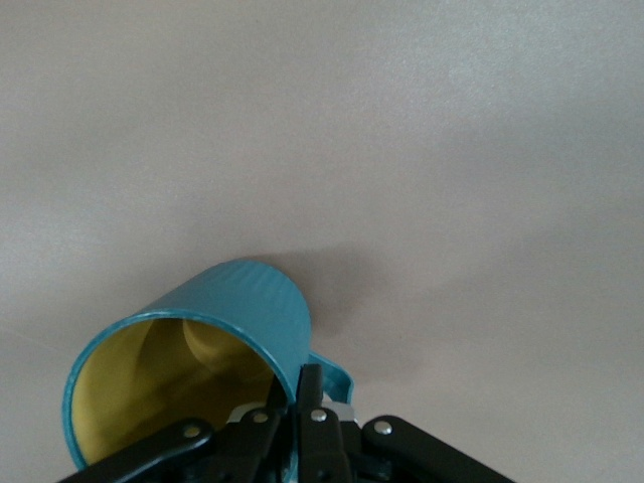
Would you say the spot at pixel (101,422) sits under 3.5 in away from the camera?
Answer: no
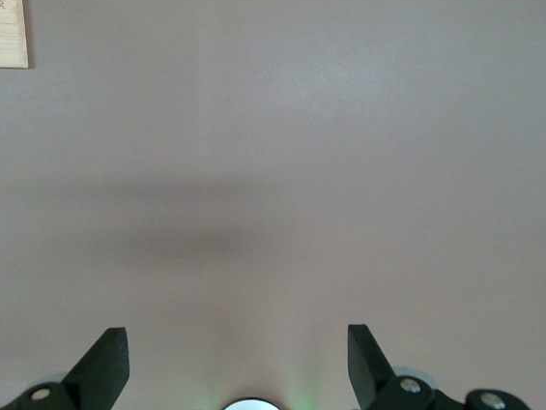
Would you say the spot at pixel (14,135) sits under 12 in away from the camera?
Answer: no
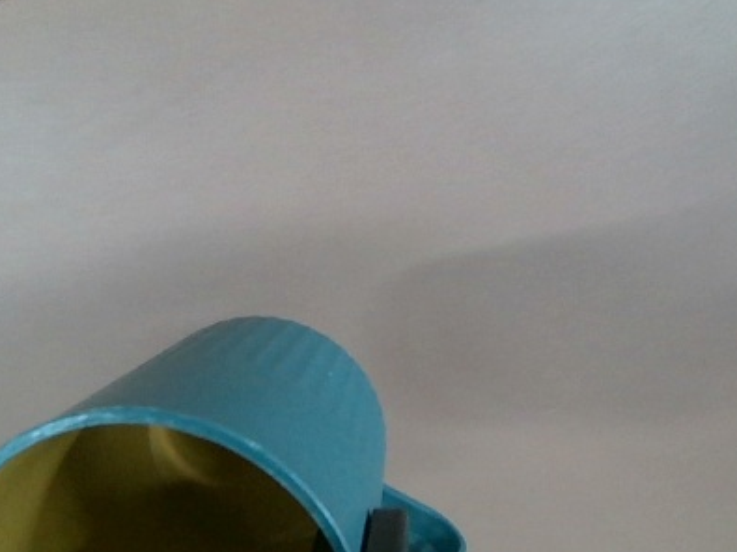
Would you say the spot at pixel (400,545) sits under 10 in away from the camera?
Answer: yes
